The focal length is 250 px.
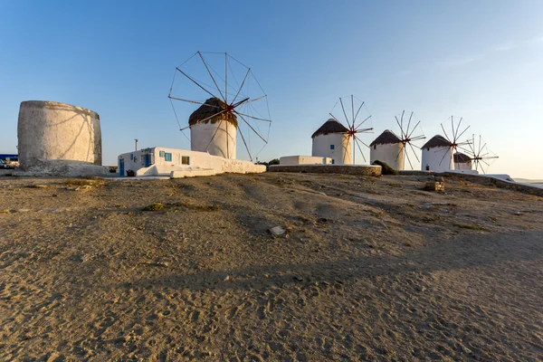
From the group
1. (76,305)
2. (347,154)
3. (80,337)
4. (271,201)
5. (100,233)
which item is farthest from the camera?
(347,154)

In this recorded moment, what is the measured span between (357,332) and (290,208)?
5087 millimetres

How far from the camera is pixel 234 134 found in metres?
23.0

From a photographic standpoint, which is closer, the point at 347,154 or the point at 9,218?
the point at 9,218

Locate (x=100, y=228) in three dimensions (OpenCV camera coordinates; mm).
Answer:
(-3402, 947, 4969)

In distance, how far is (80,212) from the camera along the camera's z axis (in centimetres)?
616

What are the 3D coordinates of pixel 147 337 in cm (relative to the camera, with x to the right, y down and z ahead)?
(-112, 140, 224)

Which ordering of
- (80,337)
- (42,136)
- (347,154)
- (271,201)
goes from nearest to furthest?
(80,337) → (271,201) → (42,136) → (347,154)

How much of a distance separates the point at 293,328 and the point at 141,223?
4.26m

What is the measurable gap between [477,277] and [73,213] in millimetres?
8203

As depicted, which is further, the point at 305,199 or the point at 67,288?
the point at 305,199

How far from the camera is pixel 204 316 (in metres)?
2.55

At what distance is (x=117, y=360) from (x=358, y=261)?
130 inches

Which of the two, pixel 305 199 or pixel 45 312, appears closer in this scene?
pixel 45 312

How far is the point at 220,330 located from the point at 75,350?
46.3 inches

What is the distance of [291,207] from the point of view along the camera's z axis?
757 centimetres

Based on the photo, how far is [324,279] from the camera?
11.1 feet

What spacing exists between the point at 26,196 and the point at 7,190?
180 centimetres

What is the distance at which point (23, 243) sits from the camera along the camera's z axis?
13.7 feet

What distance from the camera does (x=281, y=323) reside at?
2480mm

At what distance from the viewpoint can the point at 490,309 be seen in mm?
2811

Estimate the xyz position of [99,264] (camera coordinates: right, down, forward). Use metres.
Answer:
(-2.46, 1.20, 3.56)

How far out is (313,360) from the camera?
2.03 metres
